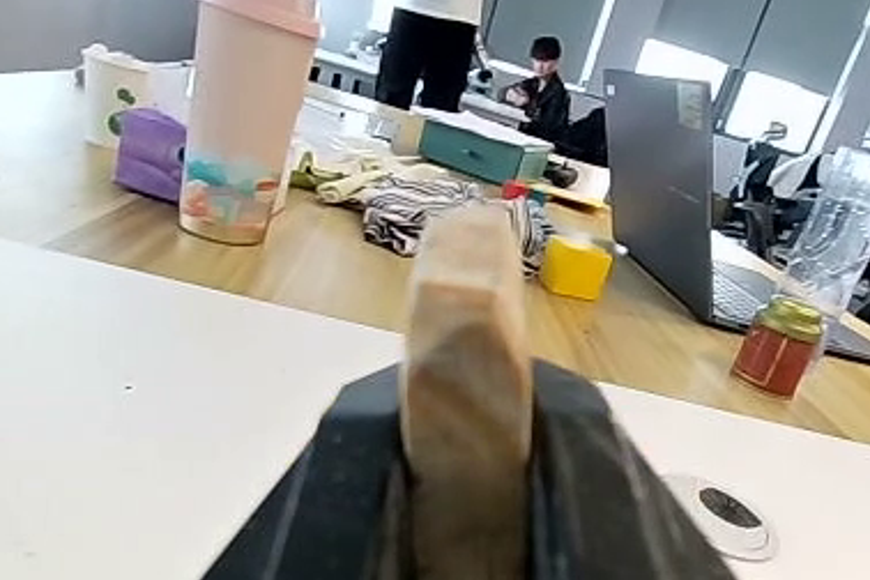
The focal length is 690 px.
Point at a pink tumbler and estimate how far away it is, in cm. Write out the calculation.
Position in the image: (254, 97)
Edge pixels: (190, 99), (299, 110)
Size in the image = √((299 − 190)² + (110 − 99)²) = 110 px
Actual size ≈ 7.3 cm
Depth = focal length × actual size ÷ size in the image = 690 × 7.3 ÷ 110 = 45.8 cm
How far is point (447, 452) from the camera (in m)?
0.069
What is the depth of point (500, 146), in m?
1.012
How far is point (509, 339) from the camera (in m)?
0.066
